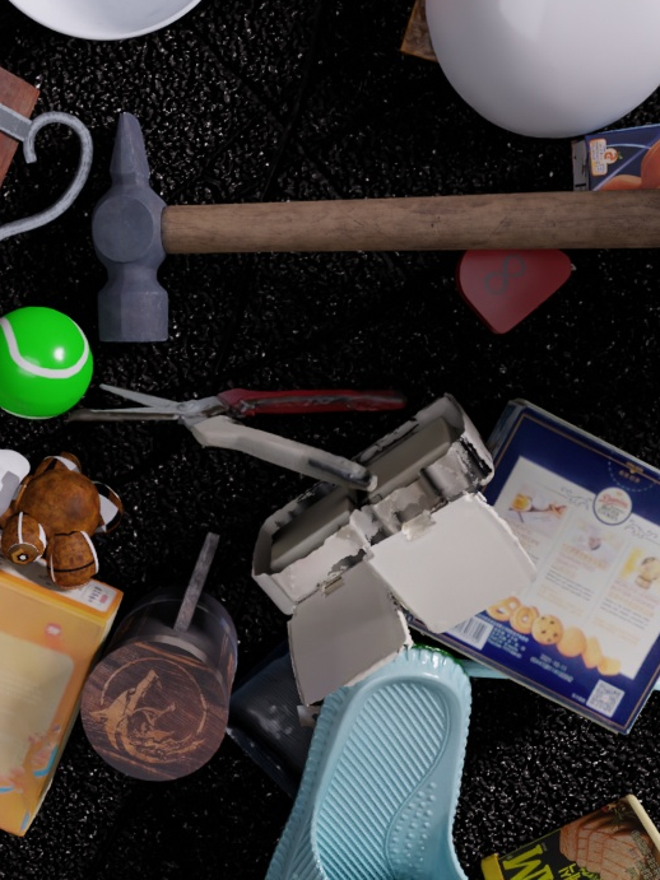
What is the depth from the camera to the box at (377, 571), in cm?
62.3
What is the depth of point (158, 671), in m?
0.638
